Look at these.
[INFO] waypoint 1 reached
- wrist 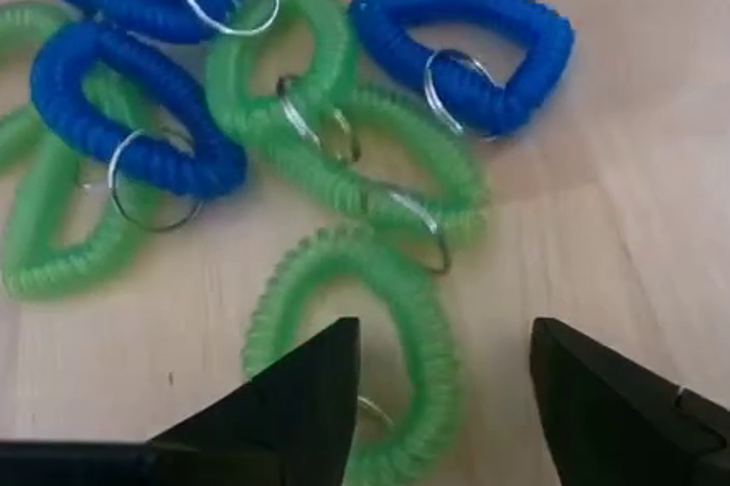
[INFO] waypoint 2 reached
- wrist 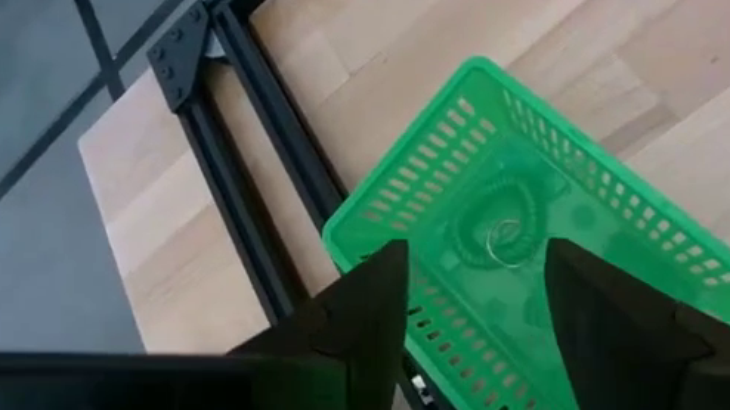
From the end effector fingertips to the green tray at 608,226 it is 5.6 inches.
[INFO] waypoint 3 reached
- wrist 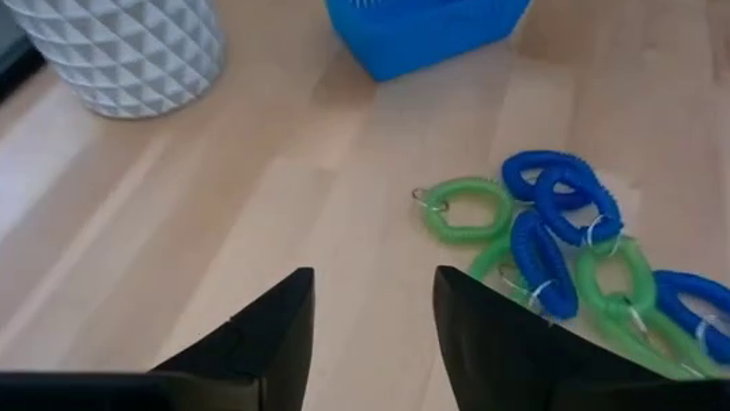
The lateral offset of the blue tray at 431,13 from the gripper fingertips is 2.2 inches right.
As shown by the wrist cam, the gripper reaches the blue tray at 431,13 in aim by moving up.
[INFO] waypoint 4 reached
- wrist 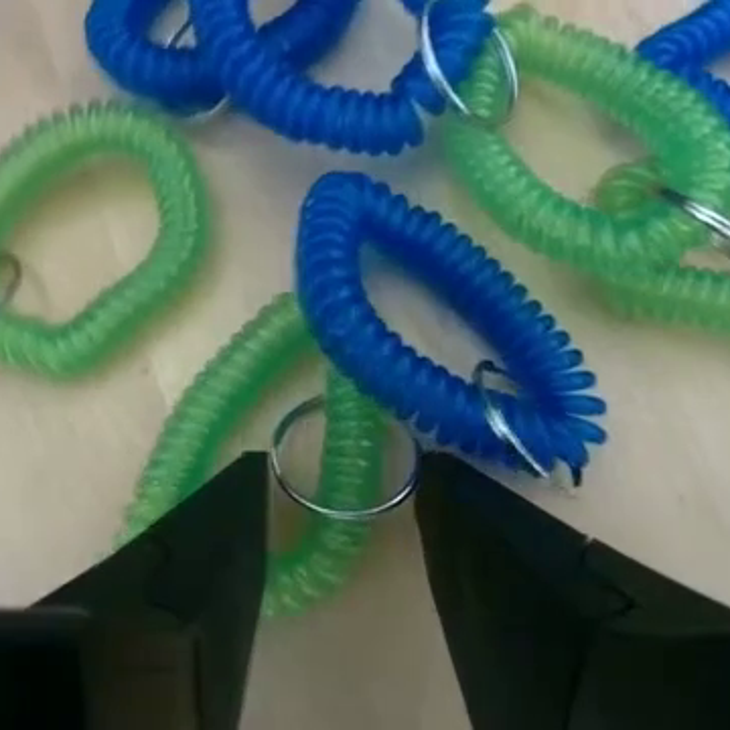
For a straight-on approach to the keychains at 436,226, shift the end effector 0.4 inches right and 1.7 inches up.
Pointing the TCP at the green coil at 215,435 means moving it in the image up.
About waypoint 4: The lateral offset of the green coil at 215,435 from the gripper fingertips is 0.7 inches left.
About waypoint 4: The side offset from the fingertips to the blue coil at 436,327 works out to 0.5 inches right.
